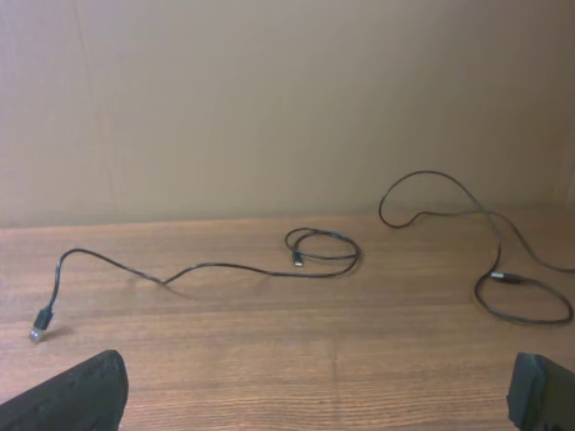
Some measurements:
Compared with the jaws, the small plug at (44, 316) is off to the left.
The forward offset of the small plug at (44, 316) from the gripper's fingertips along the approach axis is 236 millimeters.
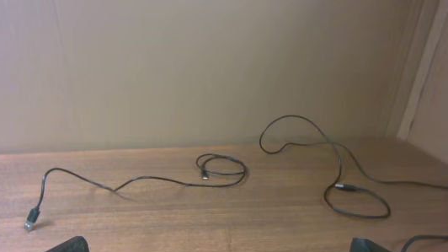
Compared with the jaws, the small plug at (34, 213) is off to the left.
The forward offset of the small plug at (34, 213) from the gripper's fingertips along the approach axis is 236 millimeters.
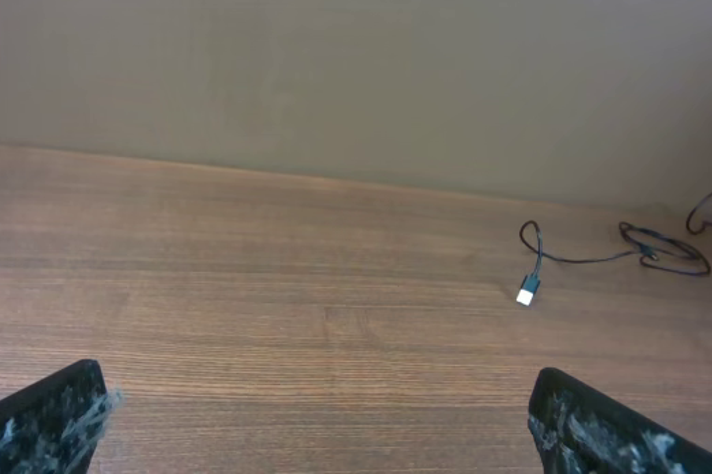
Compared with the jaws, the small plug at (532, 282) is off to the right.
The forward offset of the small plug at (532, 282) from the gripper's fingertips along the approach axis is 312 millimeters.
